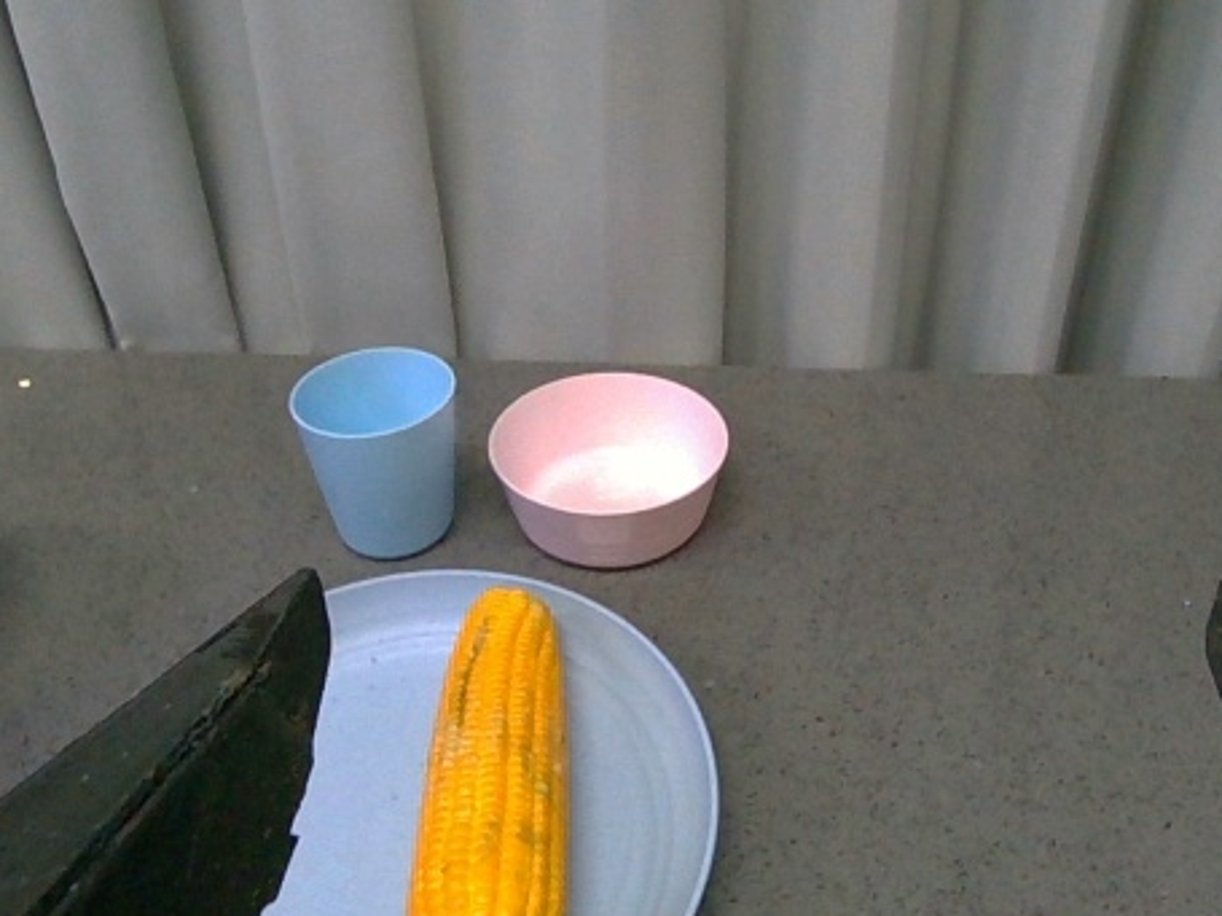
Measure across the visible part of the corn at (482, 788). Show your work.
Actual size ≈ 4.8 cm
Edges: (427, 786), (566, 791)
Apparent size = sqrt((566 - 427)^2 + (791 - 786)^2) = 139 px
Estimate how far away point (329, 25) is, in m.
0.575
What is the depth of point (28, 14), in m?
0.564
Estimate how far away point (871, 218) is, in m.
0.640
